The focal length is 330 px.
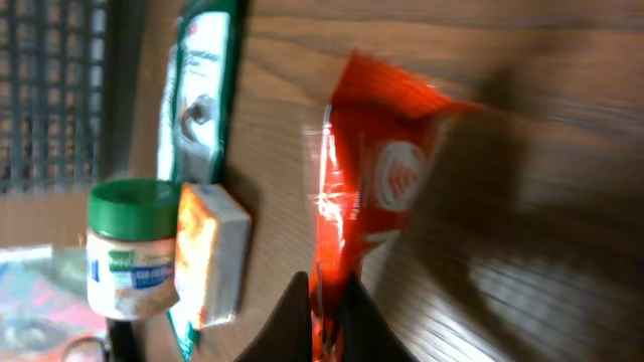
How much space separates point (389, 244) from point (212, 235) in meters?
0.101

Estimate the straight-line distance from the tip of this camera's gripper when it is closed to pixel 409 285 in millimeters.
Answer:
32

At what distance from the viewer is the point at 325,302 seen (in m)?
0.077

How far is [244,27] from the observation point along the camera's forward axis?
0.202 metres

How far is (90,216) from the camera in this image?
8.25 inches

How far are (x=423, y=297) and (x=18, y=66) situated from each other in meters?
0.505

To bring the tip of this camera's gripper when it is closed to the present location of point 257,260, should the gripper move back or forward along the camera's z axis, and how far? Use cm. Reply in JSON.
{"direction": "forward", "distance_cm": 9.3}

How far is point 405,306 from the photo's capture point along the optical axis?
0.108 m

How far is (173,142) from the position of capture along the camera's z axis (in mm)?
271

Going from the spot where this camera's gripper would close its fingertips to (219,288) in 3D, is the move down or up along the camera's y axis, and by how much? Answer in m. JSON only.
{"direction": "down", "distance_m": 0.028}

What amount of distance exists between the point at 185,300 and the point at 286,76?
148 millimetres

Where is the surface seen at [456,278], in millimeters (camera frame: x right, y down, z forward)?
(39, 28, 93)

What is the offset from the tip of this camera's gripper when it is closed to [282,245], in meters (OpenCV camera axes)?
(-0.019, -0.001, 0.072)

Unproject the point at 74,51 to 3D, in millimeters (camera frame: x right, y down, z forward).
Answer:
(-308, -161, 408)

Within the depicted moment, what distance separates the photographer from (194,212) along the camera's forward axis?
0.187 m

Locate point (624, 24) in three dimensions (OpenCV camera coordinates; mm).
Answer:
(62, -31, 66)

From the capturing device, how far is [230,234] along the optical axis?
0.588 feet

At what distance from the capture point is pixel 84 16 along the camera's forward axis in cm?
39.7

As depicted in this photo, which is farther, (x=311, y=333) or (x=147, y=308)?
(x=147, y=308)

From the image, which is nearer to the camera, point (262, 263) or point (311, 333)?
point (311, 333)

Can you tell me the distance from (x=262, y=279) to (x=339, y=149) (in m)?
0.130

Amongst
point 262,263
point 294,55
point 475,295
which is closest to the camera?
point 475,295

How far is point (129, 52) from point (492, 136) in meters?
0.509

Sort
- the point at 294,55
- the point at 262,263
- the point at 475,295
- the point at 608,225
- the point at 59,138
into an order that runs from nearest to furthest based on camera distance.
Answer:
the point at 608,225
the point at 475,295
the point at 294,55
the point at 262,263
the point at 59,138

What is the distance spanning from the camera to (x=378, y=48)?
11.7 centimetres

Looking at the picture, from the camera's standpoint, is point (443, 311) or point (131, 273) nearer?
point (443, 311)
